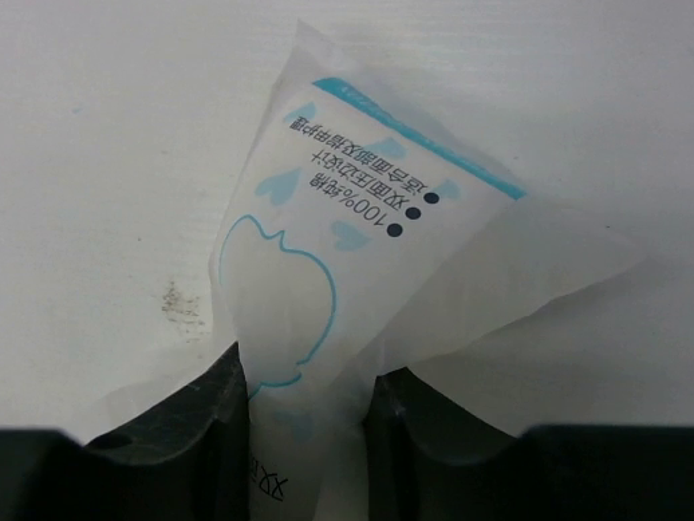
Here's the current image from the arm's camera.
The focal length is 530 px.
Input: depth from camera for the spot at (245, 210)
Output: 14.0cm.
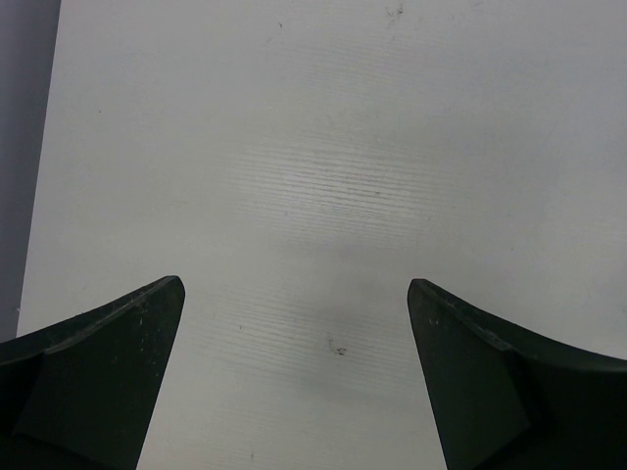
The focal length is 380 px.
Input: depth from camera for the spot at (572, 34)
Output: 28.5cm.
